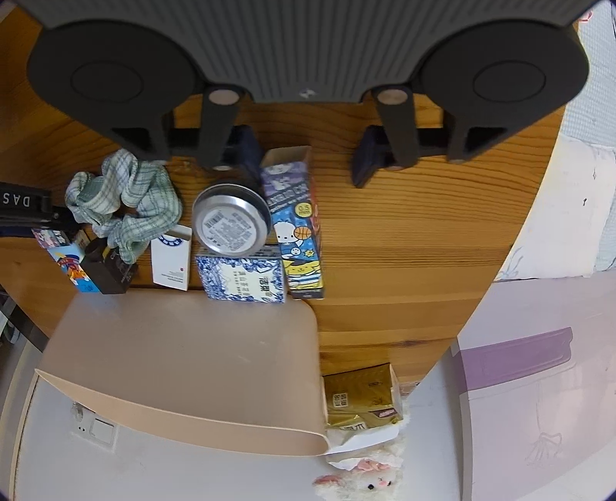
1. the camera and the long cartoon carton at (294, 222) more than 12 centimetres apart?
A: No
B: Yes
B
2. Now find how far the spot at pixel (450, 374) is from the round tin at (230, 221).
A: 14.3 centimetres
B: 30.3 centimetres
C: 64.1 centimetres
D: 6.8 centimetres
C
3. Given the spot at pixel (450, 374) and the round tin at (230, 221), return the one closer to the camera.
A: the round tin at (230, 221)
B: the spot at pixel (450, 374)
A
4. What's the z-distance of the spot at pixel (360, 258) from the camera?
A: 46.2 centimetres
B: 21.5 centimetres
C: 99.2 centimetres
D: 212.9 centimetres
B
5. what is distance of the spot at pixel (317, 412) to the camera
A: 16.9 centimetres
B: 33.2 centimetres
A
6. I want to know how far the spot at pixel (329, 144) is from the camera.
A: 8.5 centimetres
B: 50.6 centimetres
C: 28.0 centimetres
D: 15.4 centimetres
D
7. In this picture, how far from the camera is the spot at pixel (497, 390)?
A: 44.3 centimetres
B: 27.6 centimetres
A
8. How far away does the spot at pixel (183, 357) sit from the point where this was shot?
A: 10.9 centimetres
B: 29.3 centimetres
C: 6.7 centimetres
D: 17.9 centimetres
D
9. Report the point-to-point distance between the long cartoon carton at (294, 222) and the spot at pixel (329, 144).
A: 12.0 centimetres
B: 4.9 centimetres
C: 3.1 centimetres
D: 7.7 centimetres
B
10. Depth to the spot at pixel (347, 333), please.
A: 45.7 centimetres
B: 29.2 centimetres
B
